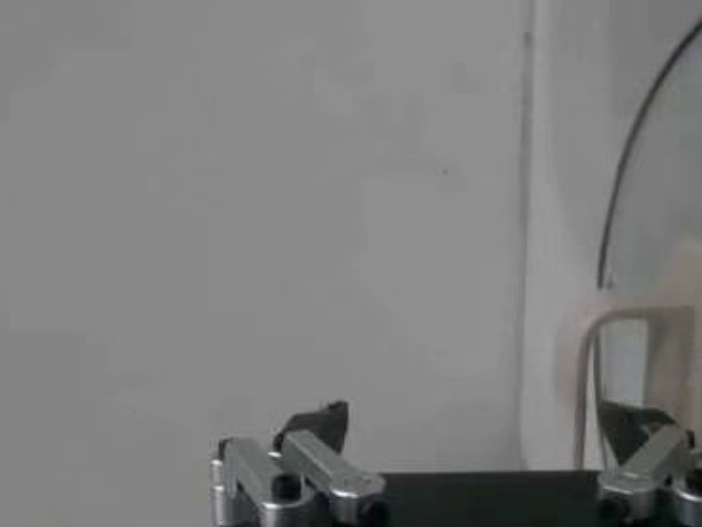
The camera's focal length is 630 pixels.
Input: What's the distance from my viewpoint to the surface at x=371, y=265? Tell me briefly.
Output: Around 54.0 centimetres.
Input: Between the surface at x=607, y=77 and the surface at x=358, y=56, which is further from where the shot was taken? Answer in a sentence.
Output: The farther one is the surface at x=358, y=56.
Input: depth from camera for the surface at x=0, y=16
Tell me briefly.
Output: Roughly 50.0 centimetres from the viewpoint.
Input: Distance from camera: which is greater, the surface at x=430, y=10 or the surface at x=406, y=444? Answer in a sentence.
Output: The surface at x=406, y=444 is more distant.
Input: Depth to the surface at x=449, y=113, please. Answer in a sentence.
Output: That's 51.1 centimetres.
